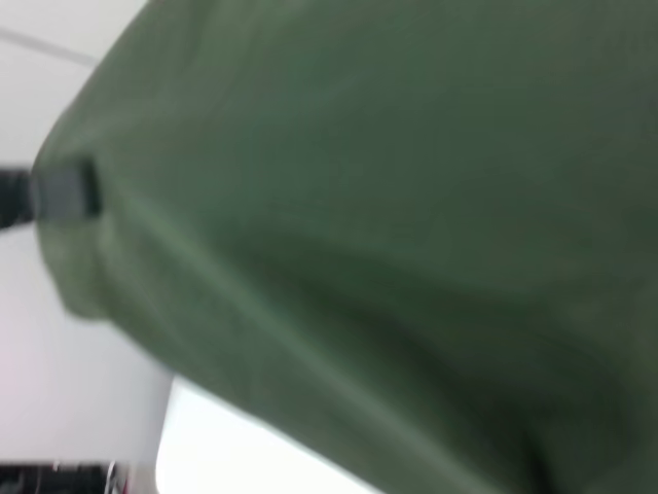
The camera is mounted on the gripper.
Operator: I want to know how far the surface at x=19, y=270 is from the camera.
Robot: 624 mm.
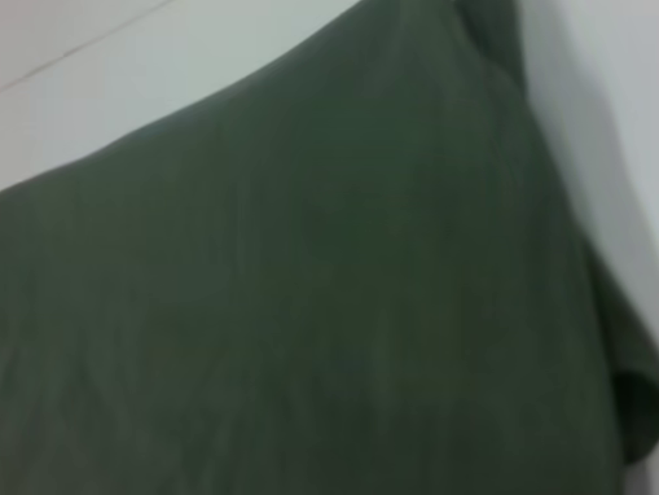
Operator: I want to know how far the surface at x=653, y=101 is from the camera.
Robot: 239 mm.
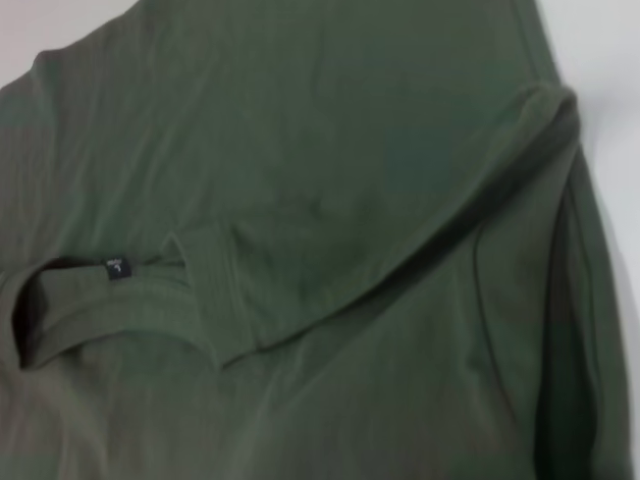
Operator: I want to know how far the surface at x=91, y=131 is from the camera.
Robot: 465 mm.
